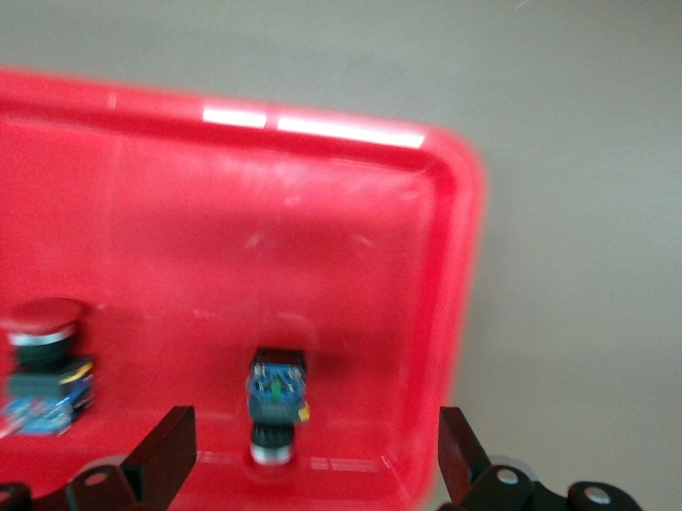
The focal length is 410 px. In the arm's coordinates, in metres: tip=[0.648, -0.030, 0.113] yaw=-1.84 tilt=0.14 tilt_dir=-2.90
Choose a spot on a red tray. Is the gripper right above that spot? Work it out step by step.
Red tray: pixel (218, 228)
Going straight down, the gripper lands at: (316, 314)
Gap right in the image ≈ -0.060 m
Gap up in the image ≈ 0.061 m
Image right, in the arm's axes = (cos(yaw), sin(yaw)) = (cos(-1.84), sin(-1.84)) = (-0.266, -0.964)
Image up, in the arm's axes = (-sin(yaw), cos(yaw)) = (0.964, -0.266)
Move = gap right × image right + gap up × image up = -0.060 × (-0.266, -0.964) + 0.061 × (0.964, -0.266) = (0.075, 0.042) m
Goal = tip + move = (0.648, -0.030) + (0.075, 0.042) = (0.723, 0.012) m
Distance to move = √(0.075² + 0.042²) = 0.086 m
Lined up (within 0.02 m)? 0.086 ≥ 0.02, so no
